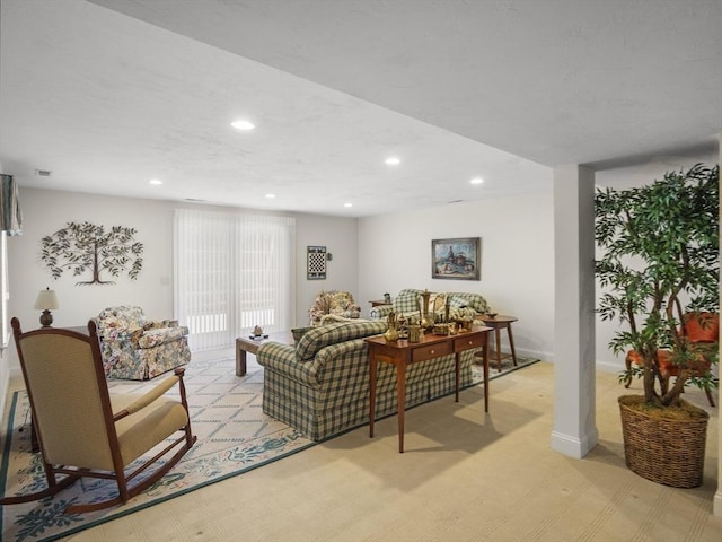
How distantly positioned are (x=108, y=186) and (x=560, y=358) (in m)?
5.64

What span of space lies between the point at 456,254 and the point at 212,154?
4441mm

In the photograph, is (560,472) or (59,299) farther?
(59,299)

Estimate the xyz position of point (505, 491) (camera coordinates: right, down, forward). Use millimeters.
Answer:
(928, 1411, 2406)

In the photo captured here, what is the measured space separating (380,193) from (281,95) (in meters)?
3.38

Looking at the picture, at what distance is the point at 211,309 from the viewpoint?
6.61 metres

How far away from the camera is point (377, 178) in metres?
4.65

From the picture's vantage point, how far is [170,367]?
16.9 feet

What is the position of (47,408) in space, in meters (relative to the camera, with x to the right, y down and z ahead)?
(-1.87, 0.82, 2.25)

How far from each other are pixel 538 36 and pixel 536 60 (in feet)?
0.53

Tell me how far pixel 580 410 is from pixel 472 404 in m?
1.22

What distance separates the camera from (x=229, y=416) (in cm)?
364

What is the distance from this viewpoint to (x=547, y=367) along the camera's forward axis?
525 centimetres

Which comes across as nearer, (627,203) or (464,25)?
(464,25)

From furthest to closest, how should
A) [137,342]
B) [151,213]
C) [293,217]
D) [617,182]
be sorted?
[293,217], [151,213], [137,342], [617,182]

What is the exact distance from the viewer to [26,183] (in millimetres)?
4793

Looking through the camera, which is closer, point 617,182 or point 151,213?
point 617,182

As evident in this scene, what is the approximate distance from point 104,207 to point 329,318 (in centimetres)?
382

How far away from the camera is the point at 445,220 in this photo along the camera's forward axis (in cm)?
683

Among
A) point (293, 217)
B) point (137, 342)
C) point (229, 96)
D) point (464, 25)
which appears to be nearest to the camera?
point (464, 25)

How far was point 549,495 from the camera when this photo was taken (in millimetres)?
2369

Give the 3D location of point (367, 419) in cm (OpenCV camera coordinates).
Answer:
(6, 134, 341)

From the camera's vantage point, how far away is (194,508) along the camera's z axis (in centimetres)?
225
